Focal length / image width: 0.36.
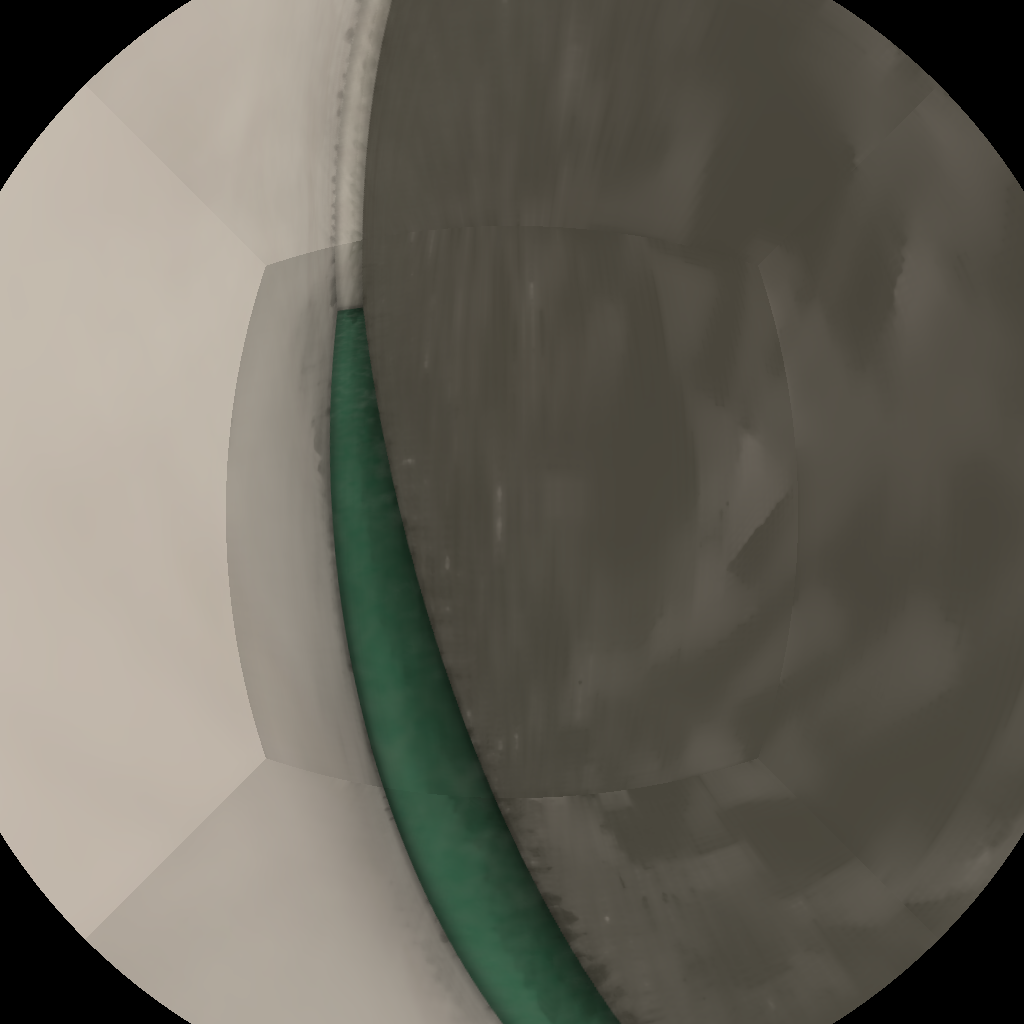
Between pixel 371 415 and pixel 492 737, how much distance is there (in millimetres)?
944

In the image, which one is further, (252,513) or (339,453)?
(339,453)

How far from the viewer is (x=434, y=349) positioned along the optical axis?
193 mm

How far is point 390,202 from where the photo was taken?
312 mm

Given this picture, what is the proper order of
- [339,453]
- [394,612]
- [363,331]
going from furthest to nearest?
[363,331] → [339,453] → [394,612]

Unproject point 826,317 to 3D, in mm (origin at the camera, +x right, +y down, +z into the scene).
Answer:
(34, -21, 25)

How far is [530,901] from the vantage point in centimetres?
29.9

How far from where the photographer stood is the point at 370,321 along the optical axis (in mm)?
947

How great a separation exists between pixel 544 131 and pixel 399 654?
2.047 feet

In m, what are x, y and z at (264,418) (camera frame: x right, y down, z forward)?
(-0.248, -0.094, 0.299)

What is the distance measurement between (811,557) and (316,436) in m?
0.771

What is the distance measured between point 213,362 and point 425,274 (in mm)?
156

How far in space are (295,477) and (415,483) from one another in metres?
0.183

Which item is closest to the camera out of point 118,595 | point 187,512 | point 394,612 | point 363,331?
point 118,595

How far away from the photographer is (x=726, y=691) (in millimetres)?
48

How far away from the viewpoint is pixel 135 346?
0.084 meters

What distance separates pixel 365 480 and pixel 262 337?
1.748 feet

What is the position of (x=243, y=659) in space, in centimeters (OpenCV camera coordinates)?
(-16.0, 8.8, 16.3)

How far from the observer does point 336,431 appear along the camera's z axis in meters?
0.919

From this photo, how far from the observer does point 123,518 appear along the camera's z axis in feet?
0.264

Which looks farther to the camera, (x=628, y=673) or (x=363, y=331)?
(x=363, y=331)

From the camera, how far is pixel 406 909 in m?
0.199

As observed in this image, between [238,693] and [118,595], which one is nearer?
[118,595]
